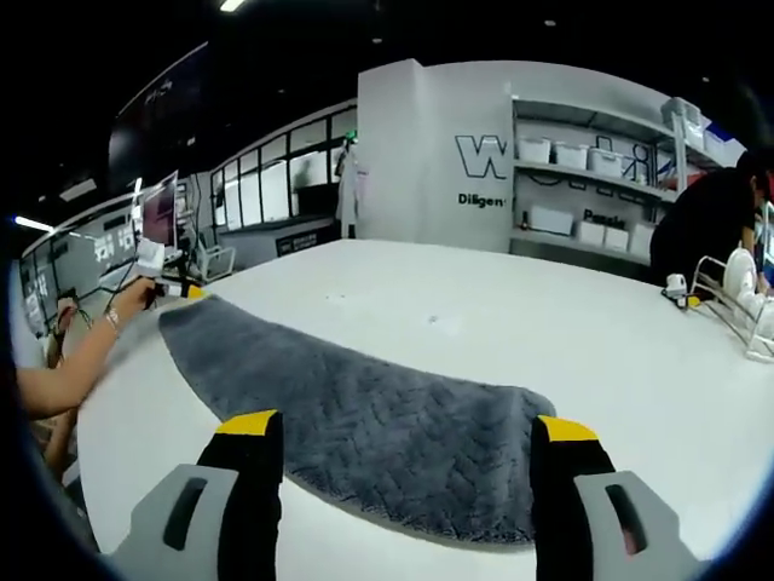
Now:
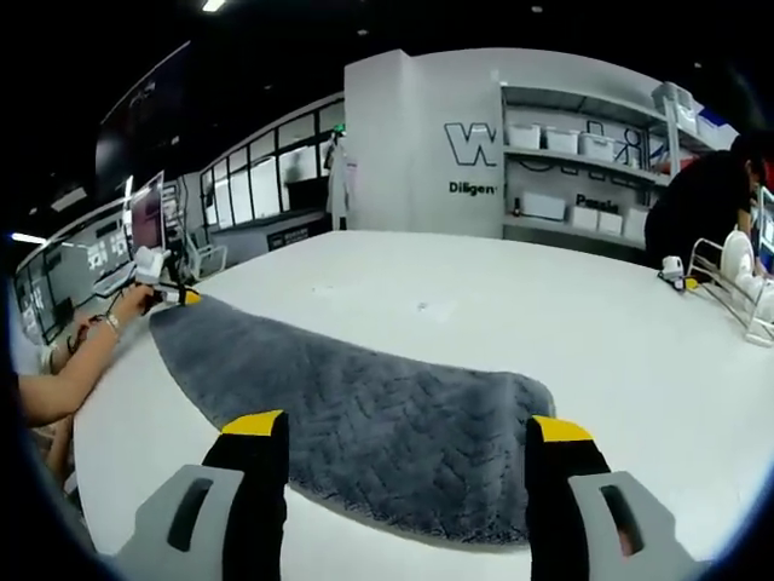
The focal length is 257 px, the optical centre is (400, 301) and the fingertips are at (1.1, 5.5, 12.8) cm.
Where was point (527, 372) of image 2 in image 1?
[532, 387]
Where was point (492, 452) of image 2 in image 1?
[500, 459]
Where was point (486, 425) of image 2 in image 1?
[495, 434]
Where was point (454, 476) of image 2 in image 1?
[464, 480]
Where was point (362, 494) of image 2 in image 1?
[379, 496]
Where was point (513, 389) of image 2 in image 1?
[519, 402]
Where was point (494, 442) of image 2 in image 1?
[501, 450]
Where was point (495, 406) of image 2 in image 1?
[503, 417]
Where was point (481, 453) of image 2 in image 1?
[490, 459]
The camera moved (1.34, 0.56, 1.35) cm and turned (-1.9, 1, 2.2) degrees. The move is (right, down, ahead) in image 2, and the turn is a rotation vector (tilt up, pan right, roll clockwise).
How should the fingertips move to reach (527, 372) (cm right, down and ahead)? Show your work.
In image 1: (532, 387)
Lens distortion: too large to triangulate
Estimated depth ≈ 25.2 cm
Right of the camera ≈ 14.0 cm
Down from the camera ≈ 7.8 cm
From the fingertips = (right, down, depth) - fingertips = (14.0, 7.8, 25.2) - (1.1, 5.5, 12.8) = (12.9, 2.3, 12.4) cm
Between the fingers? no
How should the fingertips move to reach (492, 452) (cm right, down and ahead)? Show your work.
In image 1: (500, 459)
Lens distortion: too large to triangulate
Estimated depth ≈ 16.1 cm
Right of the camera ≈ 6.9 cm
Down from the camera ≈ 11.3 cm
From the fingertips = (right, down, depth) - fingertips = (6.9, 11.3, 16.1) - (1.1, 5.5, 12.8) = (5.8, 5.8, 3.3) cm
Between the fingers? no
